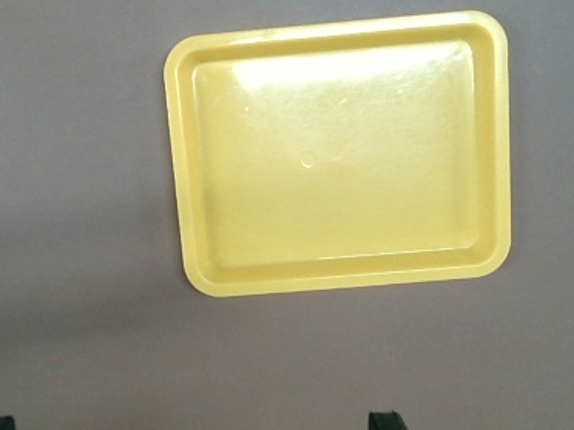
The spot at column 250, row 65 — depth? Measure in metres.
0.601 metres
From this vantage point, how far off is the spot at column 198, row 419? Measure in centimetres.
66.5 centimetres
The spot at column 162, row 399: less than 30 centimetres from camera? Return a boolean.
false
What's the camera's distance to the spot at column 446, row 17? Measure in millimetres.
583 millimetres
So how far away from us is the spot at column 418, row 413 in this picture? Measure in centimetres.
67.4 centimetres
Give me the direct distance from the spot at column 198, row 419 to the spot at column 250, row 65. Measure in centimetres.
39.2 centimetres
